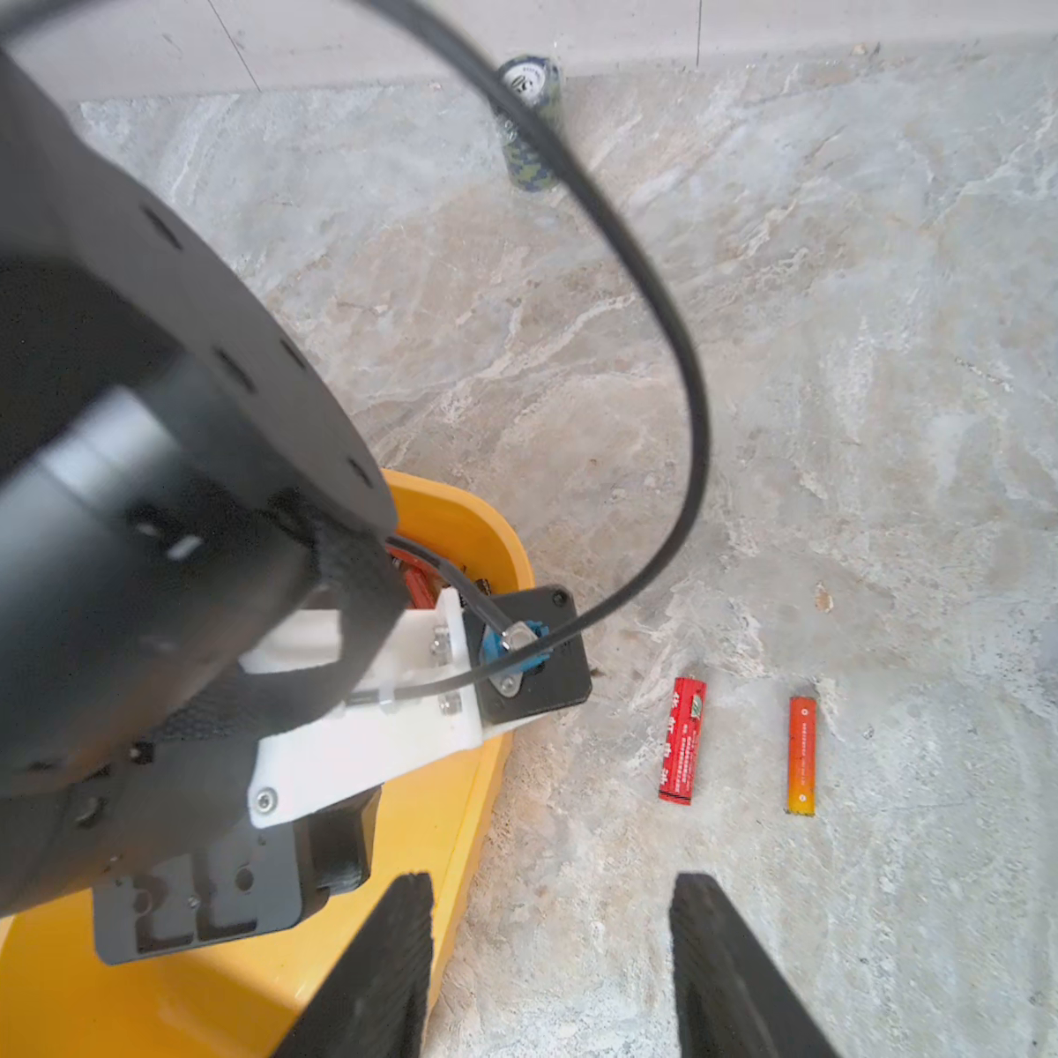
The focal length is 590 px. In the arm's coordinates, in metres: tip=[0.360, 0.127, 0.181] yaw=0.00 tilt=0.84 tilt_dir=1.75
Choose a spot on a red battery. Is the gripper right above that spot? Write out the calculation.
Red battery: pixel (690, 692)
Where the gripper would land: (631, 840)
Gap right in the picture ≈ 0.029 m
Gap up in the picture ≈ 0.055 m
Picture right, in the arm's axes = (cos(yaw), sin(yaw)) = (cos(0.00), sin(0.00)) = (1.000, 0.000)
Picture up, in the arm's axes = (-sin(yaw), cos(yaw)) = (0.000, 1.000)
Move = gap right × picture right + gap up × picture up = 0.029 × (1.000, 0.000) + 0.055 × (0.000, 1.000) = (0.029, 0.055) m
Target = tip + move = (0.360, 0.127) + (0.029, 0.055) = (0.389, 0.182) m
Length of the move = √(0.029² + 0.055²) = 0.062 m
Lined up (within 0.02 m)? 0.062 ≥ 0.02, so no
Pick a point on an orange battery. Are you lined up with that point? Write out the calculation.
Orange battery: pixel (801, 711)
Where the gripper would land: (631, 840)
Gap right in the picture ≈ 0.073 m
Gap up in the picture ≈ 0.047 m
Picture right, in the arm's axes = (cos(yaw), sin(yaw)) = (cos(0.00), sin(0.00)) = (1.000, 0.000)
Picture up, in the arm's axes = (-sin(yaw), cos(yaw)) = (0.000, 1.000)
Move = gap right × picture right + gap up × picture up = 0.073 × (1.000, 0.000) + 0.047 × (0.000, 1.000) = (0.073, 0.047) m
Target = tip + move = (0.360, 0.127) + (0.073, 0.047) = (0.433, 0.174) m
Length of the move = √(0.073² + 0.047²) = 0.087 m
Lined up (within 0.02 m)? 0.087 ≥ 0.02, so no
